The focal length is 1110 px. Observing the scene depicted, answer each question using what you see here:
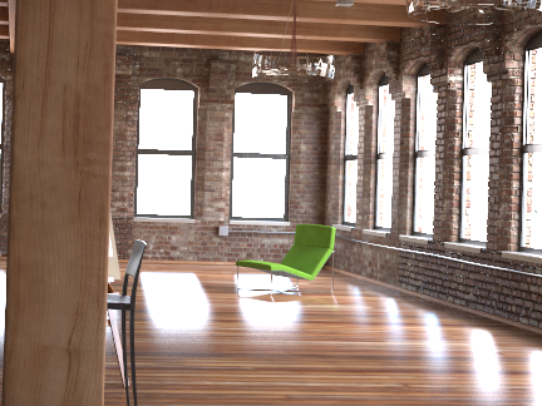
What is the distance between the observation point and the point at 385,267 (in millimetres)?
14623

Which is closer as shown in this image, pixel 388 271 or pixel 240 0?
pixel 240 0

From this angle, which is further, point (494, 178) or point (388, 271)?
point (388, 271)

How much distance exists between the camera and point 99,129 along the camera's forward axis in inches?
125

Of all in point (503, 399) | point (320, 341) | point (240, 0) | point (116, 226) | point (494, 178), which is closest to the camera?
point (503, 399)

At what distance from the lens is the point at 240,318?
34.3 feet

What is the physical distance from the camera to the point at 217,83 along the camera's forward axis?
16944 millimetres

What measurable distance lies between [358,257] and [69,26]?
12.8 meters

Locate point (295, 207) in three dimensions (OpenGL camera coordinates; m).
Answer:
(0.37, -0.07, -17.43)

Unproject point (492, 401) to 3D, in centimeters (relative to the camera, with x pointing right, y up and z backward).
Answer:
(133, -120, -695)

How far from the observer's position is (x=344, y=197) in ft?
55.7

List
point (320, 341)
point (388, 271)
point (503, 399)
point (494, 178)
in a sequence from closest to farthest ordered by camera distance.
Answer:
point (503, 399), point (320, 341), point (494, 178), point (388, 271)

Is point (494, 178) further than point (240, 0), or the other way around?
point (240, 0)

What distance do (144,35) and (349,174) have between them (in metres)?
3.89

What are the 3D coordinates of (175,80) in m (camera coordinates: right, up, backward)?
(-1.48, 1.89, -17.07)

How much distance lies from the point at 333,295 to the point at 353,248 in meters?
2.93

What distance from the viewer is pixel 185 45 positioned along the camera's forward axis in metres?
15.1

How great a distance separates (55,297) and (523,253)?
8317 millimetres

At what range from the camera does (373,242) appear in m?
15.1

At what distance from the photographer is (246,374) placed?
7.47 meters

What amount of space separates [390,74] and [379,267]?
100 inches

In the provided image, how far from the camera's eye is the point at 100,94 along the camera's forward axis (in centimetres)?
317

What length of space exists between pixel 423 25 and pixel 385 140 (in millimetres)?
2771
